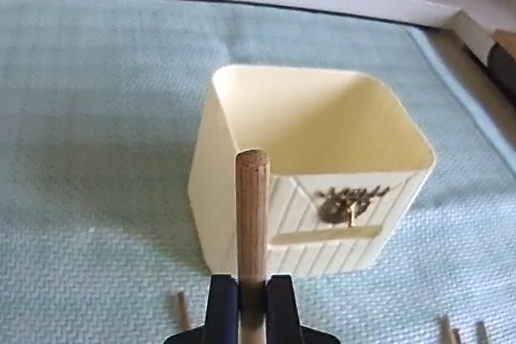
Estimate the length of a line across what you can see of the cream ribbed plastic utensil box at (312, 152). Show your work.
Actual size ≈ 17.4 cm
Opposite edges: (307, 276), (316, 69)
Size in pixels = √((316 - 307)² + (276 - 69)²) = 207 px
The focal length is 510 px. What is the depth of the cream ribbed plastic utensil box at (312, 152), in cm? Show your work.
Depth = focal length · actual size / size in pixels = 510 · 17.4 / 207 = 42.9 cm
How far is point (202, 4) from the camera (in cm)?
72.7
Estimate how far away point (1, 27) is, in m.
0.593
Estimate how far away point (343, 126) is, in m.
0.451
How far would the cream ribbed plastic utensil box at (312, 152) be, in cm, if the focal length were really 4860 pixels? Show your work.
Depth = focal length · actual size / size in pixels = 4860 · 17.4 / 207 = 408.5 cm
